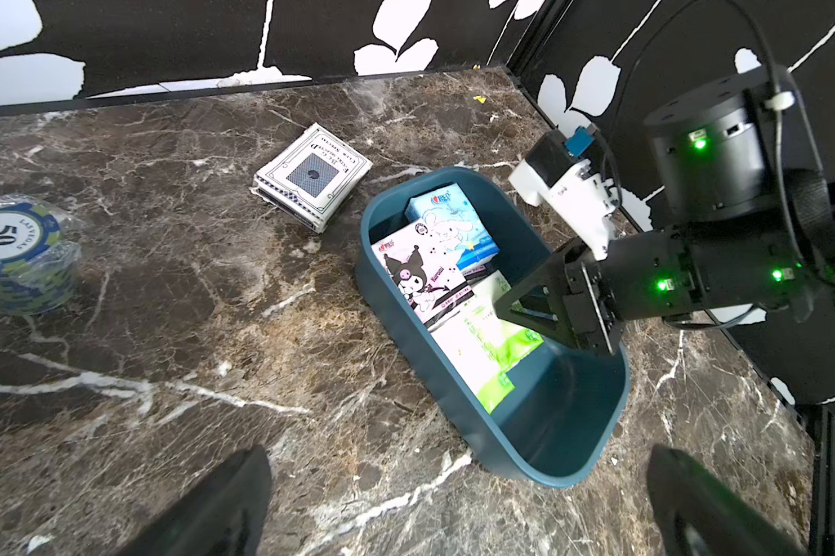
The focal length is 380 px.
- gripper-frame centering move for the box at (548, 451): right 6.8 cm and down 18.9 cm
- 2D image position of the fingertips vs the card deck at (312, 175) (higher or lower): lower
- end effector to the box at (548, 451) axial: 14.6 cm
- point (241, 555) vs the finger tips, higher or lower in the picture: lower
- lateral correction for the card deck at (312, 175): left
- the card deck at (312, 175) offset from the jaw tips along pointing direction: 26.6 cm
